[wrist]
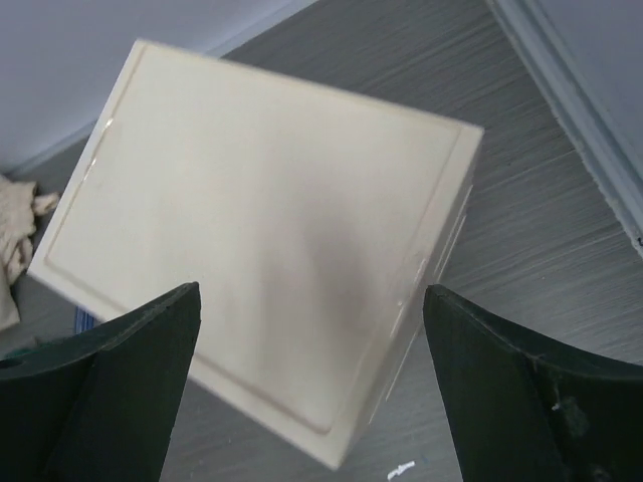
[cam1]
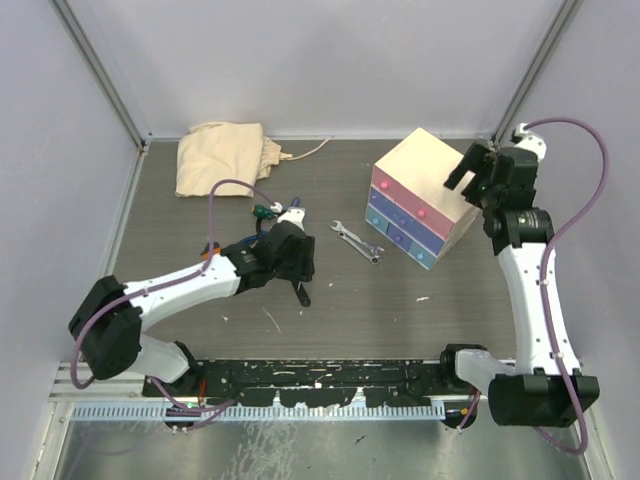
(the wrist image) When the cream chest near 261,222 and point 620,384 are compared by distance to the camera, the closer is point 620,384.
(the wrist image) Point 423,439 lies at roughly 0.384 m from the camera.
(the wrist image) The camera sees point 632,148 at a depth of 0.372 m.
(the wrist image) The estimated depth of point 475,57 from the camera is 0.435 m.
